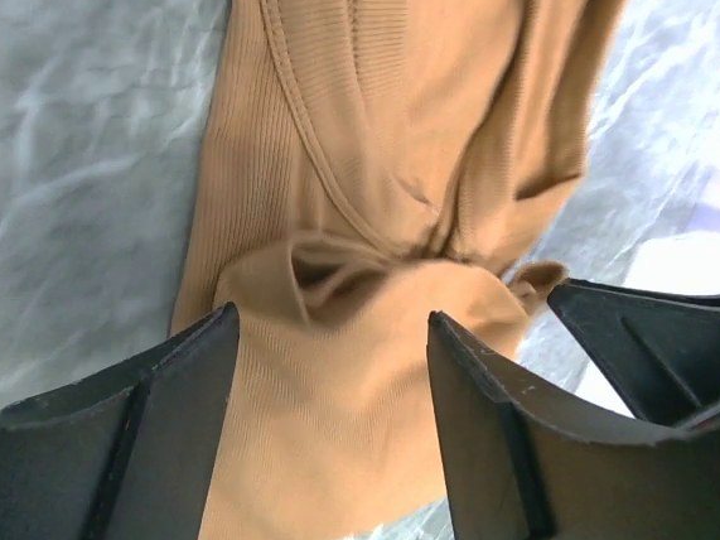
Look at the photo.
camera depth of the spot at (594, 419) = 7.2 cm.
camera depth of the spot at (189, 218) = 15.1 cm.
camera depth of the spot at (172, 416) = 9.6 cm.
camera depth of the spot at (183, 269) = 15.7 cm.
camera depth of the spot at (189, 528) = 10.9 cm.
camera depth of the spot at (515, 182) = 26.2 cm.
